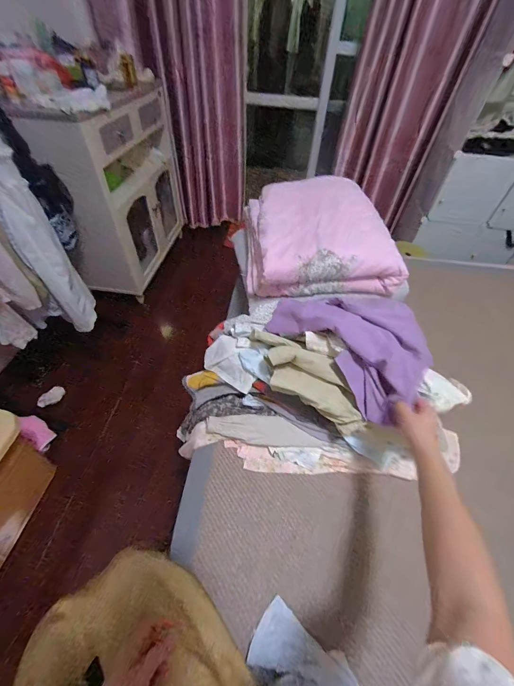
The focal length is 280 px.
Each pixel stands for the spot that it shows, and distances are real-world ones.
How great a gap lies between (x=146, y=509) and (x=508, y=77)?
273.7 cm

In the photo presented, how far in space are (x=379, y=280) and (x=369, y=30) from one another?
1.784 m

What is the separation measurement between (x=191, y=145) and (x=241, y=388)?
79.97 inches

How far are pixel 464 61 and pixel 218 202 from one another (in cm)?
168.6

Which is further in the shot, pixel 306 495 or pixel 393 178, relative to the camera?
pixel 393 178

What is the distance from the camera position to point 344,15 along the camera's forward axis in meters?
1.602

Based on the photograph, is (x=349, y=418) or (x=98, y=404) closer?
(x=349, y=418)

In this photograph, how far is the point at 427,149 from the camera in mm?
1892

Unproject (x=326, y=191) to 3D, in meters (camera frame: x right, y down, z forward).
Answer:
(0.239, -0.518, 0.953)

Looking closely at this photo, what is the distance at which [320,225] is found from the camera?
823 mm

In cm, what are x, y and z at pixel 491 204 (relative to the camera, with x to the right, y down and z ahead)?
(148.7, -88.0, 176.8)

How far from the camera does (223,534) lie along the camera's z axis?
0.594m

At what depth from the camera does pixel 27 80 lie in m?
1.036

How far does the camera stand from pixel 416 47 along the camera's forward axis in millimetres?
1541

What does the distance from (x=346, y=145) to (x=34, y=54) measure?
174.2 cm

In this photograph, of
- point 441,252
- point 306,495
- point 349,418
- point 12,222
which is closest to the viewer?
point 349,418

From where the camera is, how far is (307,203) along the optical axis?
912 mm

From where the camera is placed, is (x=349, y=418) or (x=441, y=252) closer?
(x=349, y=418)

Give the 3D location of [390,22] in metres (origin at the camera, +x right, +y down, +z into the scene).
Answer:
(0.721, -1.730, 1.502)

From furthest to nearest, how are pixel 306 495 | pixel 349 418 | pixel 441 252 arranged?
pixel 441 252 → pixel 306 495 → pixel 349 418

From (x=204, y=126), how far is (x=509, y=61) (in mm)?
1655

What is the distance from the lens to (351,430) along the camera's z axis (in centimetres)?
60.2

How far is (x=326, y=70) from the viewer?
1782mm
